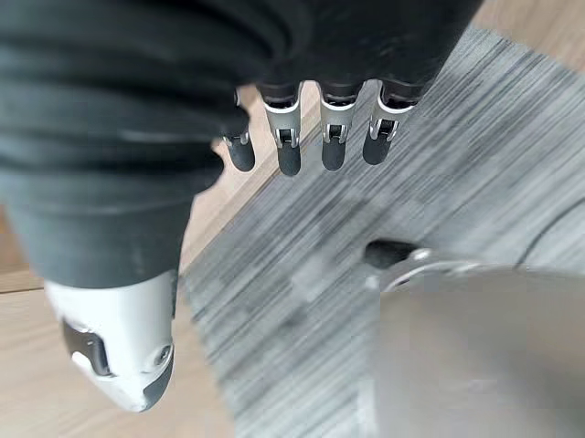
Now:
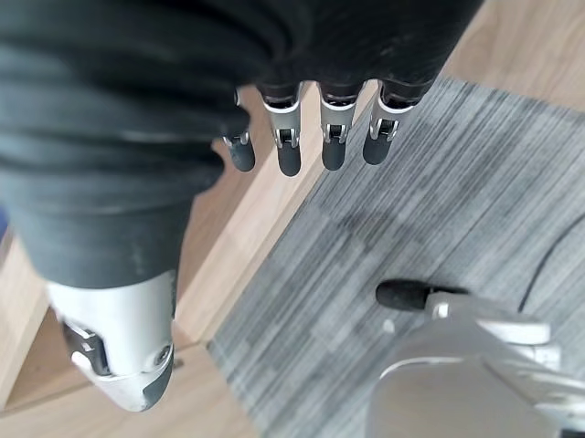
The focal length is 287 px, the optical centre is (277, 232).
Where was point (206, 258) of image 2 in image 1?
hidden
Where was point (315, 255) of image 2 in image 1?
[308, 202]
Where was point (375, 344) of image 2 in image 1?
[355, 298]
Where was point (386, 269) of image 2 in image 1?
[379, 225]
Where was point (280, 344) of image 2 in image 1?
[256, 288]
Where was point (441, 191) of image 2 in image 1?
[453, 152]
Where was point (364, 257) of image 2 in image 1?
[359, 211]
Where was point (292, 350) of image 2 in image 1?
[268, 296]
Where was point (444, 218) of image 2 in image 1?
[449, 180]
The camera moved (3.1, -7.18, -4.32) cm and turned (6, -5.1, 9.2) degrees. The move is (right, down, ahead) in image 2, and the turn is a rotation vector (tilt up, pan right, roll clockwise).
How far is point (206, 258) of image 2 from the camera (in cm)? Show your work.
Match in image 1: hidden, so can't triangulate
Depth by eye ≈ 75.6 cm
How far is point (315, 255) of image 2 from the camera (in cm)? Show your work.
Match in image 1: (308, 202)
Lens distortion: small
With the camera's turn undone = (308, 202) rotated by (-6, 5.1, -9.2) degrees = (331, 225)
Parallax in y = 225 − 255 = -30 px
Pixels from centre = 225 − 232 = -7 px
Depth = (focal length × move down − pixels from centre × move ahead) / parallax = (287 × (-7.18) − (-7) × (-4.32)) / (-30) = (-2060.66 − 30.24) / (-30) = -2090.9 / (-30) = 69.7 cm
